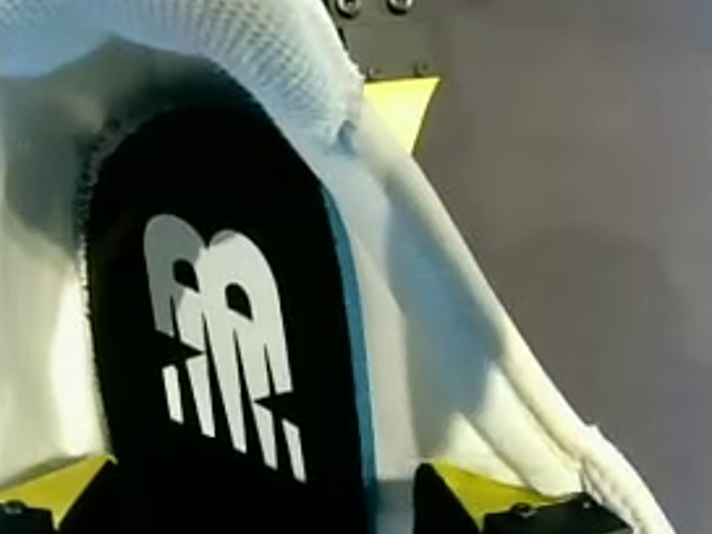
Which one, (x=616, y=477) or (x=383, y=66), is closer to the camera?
(x=616, y=477)

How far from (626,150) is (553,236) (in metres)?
0.047

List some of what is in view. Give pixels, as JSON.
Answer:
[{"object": "black insole", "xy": [223, 404]}]

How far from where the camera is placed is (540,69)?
0.562 ft

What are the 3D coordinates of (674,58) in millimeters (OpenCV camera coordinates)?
(132, -82, 185)

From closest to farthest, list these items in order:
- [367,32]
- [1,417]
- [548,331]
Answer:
[1,417] < [367,32] < [548,331]

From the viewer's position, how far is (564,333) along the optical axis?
16.7cm

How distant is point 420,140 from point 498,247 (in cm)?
4.0

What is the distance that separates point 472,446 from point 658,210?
0.128 meters

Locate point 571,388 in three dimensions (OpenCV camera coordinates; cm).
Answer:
(7.1, 3.9, 16.7)

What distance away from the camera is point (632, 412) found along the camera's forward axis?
6.75 inches

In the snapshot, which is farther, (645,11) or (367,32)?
(645,11)

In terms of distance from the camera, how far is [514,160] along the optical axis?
0.167 metres

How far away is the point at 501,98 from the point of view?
168 mm

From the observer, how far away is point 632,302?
173mm

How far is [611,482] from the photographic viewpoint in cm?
8.8

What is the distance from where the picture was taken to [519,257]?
0.165 metres

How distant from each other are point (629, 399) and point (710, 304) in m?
0.053
